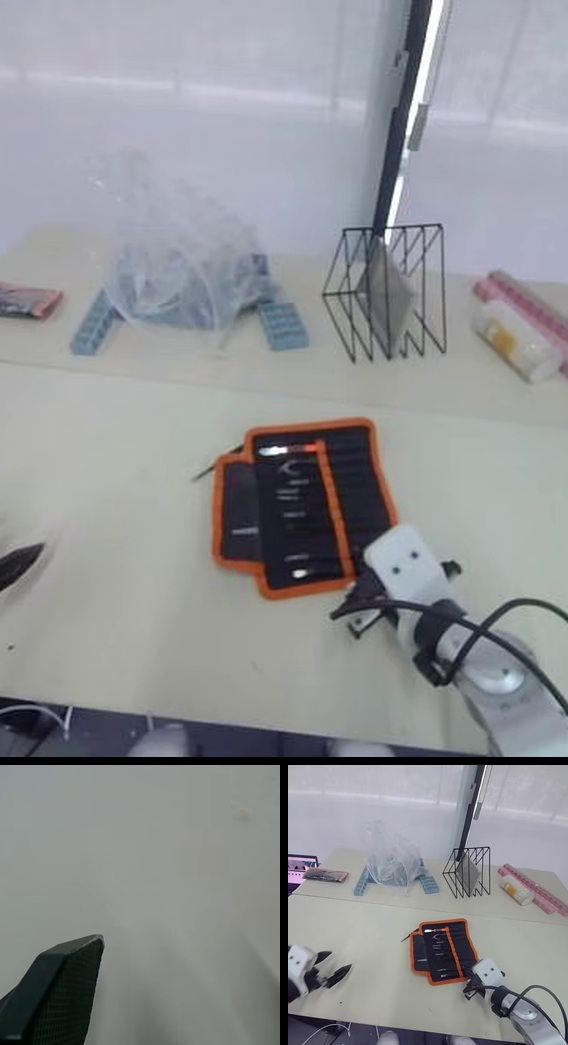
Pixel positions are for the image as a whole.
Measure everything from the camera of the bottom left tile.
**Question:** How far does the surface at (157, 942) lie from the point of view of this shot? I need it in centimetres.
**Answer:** 14.1 cm

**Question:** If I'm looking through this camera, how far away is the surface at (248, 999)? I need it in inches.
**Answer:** 4.7 in

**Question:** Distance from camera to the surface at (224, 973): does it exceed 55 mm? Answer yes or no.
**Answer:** yes

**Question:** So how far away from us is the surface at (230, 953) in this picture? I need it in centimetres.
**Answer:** 13.4 cm

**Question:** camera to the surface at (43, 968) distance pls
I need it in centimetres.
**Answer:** 7.2 cm

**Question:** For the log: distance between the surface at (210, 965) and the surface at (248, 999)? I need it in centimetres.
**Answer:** 2.1 cm

